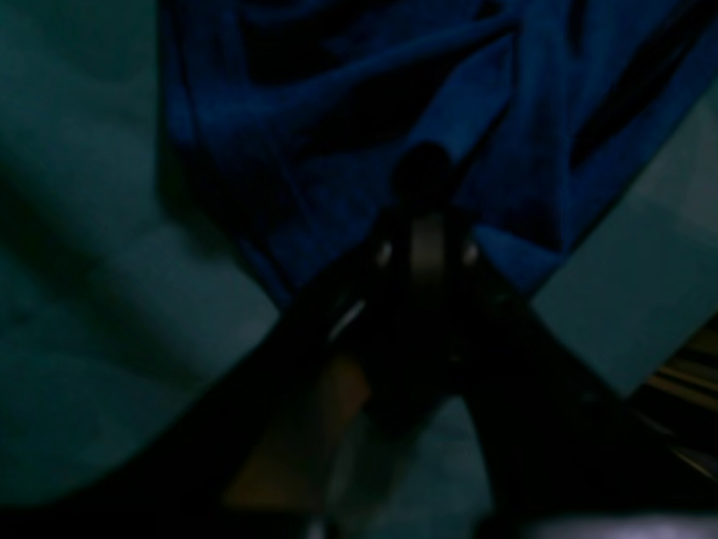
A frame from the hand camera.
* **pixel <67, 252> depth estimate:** 6 inches.
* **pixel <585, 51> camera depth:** 6 inches.
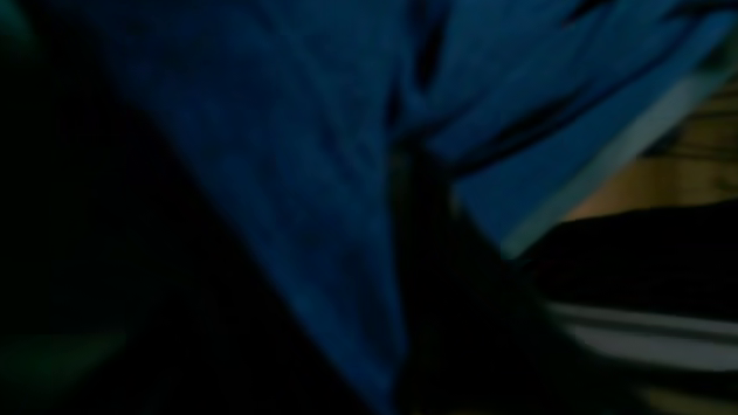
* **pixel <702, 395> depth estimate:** 10 inches.
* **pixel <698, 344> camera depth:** 11 inches.
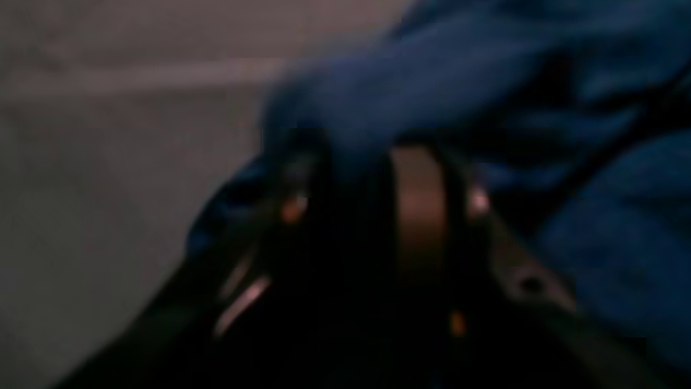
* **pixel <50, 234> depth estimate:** 7 inches.
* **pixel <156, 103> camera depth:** 8 inches.
